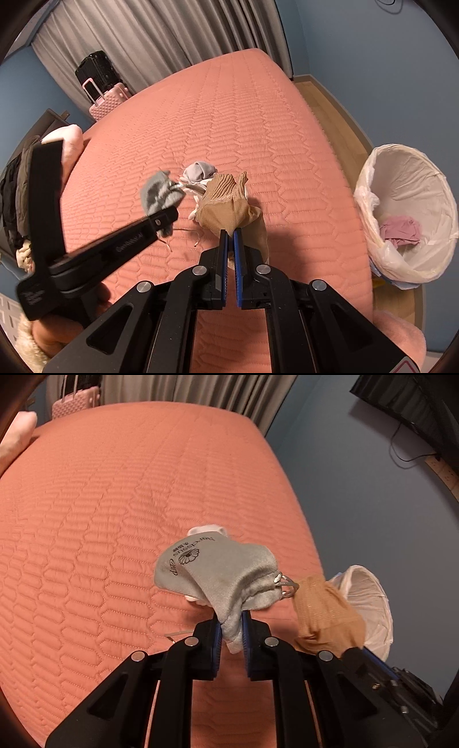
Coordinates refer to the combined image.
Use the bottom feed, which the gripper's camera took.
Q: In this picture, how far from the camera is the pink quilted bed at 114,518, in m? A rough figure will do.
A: 0.23 m
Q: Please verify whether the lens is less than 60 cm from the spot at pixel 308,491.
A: no
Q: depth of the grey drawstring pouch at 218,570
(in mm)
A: 104 mm
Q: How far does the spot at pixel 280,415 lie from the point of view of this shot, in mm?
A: 1130 mm
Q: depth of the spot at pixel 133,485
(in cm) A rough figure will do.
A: 27 cm
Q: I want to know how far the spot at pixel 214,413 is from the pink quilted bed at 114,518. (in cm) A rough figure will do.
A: 85 cm
